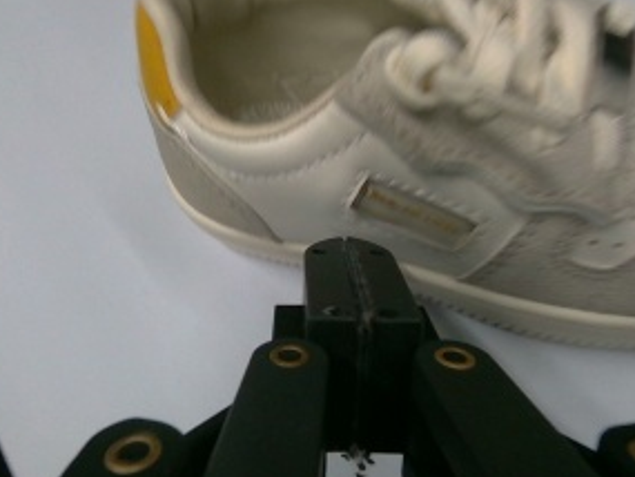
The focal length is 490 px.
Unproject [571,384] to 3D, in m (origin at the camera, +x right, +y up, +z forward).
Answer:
(0.064, -0.037, 0.125)

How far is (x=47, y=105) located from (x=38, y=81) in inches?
0.64

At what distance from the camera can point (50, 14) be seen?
211 mm

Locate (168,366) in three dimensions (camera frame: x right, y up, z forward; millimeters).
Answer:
(-42, -36, 134)

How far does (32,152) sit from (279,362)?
0.16m

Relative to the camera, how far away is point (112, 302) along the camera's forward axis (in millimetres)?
146

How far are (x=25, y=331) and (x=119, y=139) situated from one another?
0.07 metres

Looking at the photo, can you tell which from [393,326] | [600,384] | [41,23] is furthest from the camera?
[41,23]

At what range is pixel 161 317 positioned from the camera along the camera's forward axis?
141 millimetres

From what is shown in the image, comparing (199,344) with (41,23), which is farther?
(41,23)

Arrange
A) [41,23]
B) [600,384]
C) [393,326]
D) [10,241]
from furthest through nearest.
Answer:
[41,23] → [10,241] → [600,384] → [393,326]

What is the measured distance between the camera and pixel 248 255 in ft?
0.47

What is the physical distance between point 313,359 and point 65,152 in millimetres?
148

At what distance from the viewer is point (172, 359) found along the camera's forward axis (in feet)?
0.44

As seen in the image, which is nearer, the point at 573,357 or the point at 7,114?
the point at 573,357

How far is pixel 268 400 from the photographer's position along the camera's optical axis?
0.06m

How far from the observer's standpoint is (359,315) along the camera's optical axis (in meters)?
0.08

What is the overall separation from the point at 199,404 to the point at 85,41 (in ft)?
0.53

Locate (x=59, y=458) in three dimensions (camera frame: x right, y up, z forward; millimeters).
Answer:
(-71, -60, 128)

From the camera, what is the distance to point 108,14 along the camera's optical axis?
0.669 feet

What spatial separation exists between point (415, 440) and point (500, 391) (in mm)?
17

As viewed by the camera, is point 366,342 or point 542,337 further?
point 542,337

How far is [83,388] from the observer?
0.443ft
